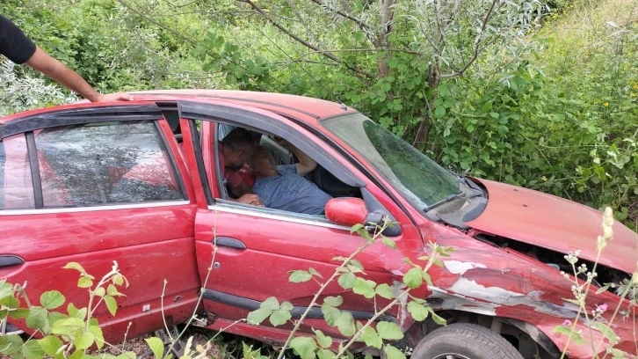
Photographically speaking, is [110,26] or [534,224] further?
[110,26]

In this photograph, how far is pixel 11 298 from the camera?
1.23 metres

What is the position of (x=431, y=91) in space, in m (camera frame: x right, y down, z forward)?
(1.21, -0.96, 4.80)

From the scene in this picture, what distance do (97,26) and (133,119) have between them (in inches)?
333

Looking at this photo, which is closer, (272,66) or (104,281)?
(104,281)

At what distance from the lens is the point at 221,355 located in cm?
292

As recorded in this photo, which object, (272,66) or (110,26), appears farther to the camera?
(110,26)

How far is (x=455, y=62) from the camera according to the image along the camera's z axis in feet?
14.1

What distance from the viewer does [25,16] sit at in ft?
28.2

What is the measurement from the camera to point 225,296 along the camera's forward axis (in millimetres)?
2723

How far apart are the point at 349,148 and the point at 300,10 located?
3.60m

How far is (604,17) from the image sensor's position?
8.52m

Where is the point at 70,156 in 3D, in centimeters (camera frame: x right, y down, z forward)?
(-147, -14, 262)

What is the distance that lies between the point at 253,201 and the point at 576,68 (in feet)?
21.1

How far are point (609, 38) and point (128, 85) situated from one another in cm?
746

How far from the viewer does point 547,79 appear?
592 centimetres

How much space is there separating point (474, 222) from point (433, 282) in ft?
1.46

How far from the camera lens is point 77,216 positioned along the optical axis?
2.45 meters

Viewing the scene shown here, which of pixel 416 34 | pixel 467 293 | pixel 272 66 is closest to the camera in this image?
pixel 467 293

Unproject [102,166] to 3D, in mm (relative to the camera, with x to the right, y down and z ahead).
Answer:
(-1311, -77, 2686)

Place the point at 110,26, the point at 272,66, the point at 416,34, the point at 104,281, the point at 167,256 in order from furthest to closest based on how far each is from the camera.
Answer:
1. the point at 110,26
2. the point at 272,66
3. the point at 416,34
4. the point at 167,256
5. the point at 104,281

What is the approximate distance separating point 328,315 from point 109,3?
9920mm

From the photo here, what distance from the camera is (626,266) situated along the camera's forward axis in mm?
2332
